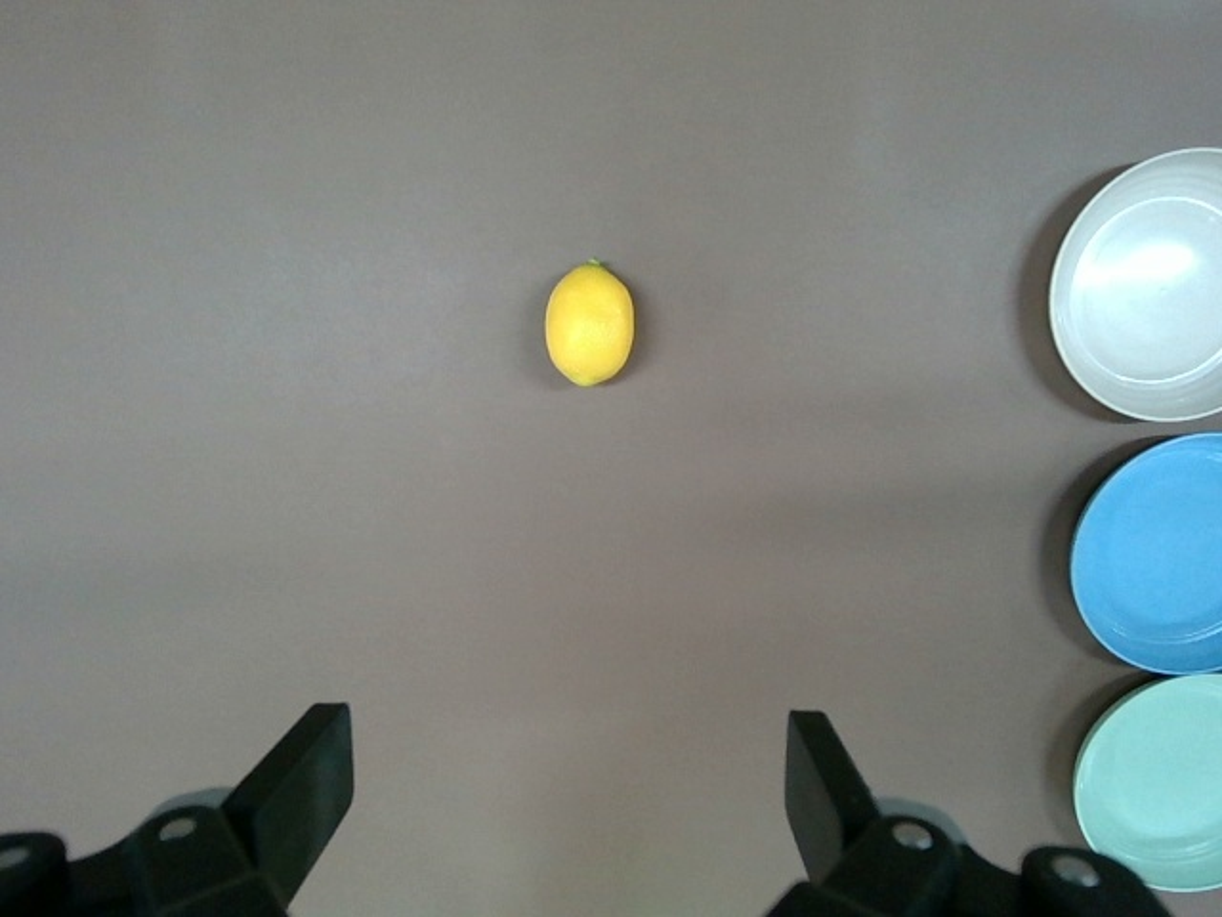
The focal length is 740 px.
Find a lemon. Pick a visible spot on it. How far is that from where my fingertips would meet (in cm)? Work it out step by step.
Where the fingertips would meet: at (570, 746), depth ≈ 16.4 cm
Lemon: at (587, 325), depth ≈ 51.7 cm
Ahead = object depth − fingertip depth = 51.7 − 16.4 = 35.3 cm
Right of the fingertips ≈ -1.0 cm
Down from the fingertips ≈ -16.1 cm
Total distance = √(ahead² + right² + down²) = √(35.3² + (-1.0)² + (-16.1)²) = 38.8 cm
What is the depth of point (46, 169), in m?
0.56
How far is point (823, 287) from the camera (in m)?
0.57
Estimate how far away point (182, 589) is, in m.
0.61
